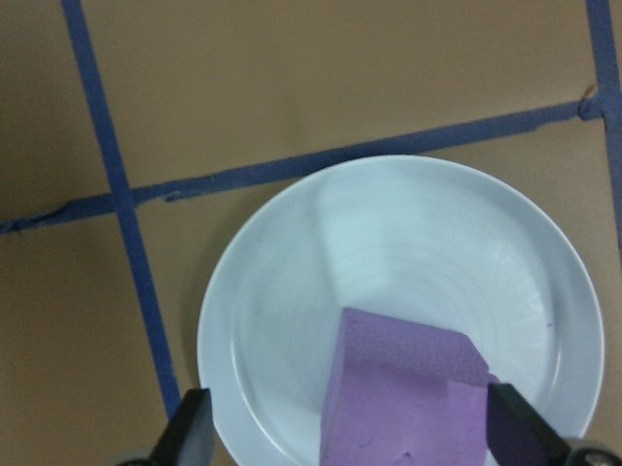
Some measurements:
Give me the range from the camera to the spot at (40, 376). In centimetres, please. Number only.
24.3
What depth would a depth sensor at the camera report for the spot at (275, 161) in centimetres? Number only.
22.1
Work out how far the spot at (439, 76) is from the camera's viewpoint. In centimetres, please. Number only.
21.2
What's the 3D distance the spot at (5, 340) to the spot at (40, 376) in centimetres? Number only.
2.7
Give me the direct distance from the spot at (161, 17) to the spot at (275, 161). In centimetres, please. Number only.
8.7
